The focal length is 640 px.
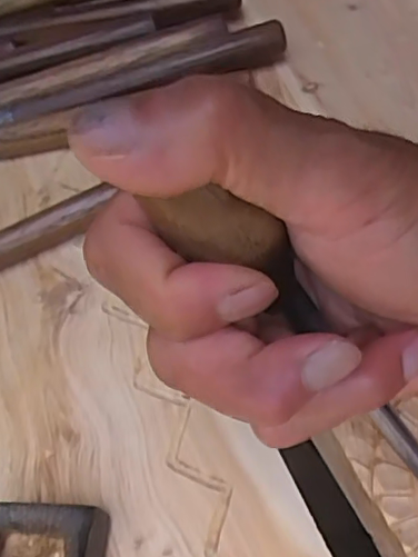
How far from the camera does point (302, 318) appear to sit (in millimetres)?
180

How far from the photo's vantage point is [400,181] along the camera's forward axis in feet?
0.47

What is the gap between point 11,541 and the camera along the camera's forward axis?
0.819 ft

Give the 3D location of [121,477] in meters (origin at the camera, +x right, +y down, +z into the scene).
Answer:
(-0.038, 0.087, 0.273)

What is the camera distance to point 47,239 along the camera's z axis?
33.5 centimetres

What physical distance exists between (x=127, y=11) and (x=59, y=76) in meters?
0.06

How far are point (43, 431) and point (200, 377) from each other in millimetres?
158

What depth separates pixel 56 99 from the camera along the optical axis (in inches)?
15.19

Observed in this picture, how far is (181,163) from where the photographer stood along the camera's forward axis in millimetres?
129

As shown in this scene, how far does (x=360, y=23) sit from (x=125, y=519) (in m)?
0.33

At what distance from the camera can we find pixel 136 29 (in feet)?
1.31

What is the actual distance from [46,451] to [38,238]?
0.355 feet

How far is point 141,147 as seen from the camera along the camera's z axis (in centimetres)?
12.8

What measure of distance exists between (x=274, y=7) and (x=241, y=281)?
0.32 metres

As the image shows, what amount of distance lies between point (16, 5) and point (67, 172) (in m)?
0.13

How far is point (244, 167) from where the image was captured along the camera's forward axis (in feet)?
0.43

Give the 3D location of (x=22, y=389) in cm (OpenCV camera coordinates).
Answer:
(-8.7, 5.3, 30.5)

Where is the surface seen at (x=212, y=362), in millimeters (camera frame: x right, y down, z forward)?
(1, 21, 156)
